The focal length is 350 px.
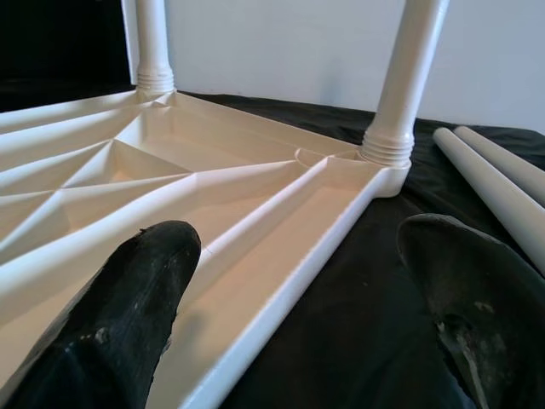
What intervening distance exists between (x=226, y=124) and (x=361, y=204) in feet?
0.607

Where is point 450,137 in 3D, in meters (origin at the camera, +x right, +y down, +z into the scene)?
(0.215, -0.075, 0.422)

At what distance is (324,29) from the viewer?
54.2cm

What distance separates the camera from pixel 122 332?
5.9 centimetres

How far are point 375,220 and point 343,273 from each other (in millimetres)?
88

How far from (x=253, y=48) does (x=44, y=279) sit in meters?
0.488

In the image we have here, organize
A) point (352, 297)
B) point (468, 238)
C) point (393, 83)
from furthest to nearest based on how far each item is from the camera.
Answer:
point (393, 83) > point (352, 297) > point (468, 238)

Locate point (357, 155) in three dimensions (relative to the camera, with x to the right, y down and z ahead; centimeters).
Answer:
(8.3, -4.4, 34.4)

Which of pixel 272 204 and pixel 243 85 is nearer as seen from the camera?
pixel 272 204

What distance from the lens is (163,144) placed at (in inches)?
15.11

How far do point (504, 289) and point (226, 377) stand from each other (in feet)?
0.393

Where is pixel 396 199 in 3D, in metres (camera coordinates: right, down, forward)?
(0.122, 0.001, 0.344)

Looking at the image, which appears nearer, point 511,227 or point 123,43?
point 511,227

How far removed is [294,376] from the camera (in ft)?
0.546

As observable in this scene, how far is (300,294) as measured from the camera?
0.670 feet

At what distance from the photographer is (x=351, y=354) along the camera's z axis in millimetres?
182

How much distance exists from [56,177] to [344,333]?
233mm

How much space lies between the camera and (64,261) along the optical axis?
0.175m

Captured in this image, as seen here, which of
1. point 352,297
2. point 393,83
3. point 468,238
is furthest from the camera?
point 393,83

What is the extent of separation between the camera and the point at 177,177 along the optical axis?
0.249 m

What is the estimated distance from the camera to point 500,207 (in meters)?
0.288

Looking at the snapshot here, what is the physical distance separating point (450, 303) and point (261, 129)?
31.6 cm

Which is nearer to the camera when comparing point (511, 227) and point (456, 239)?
point (456, 239)
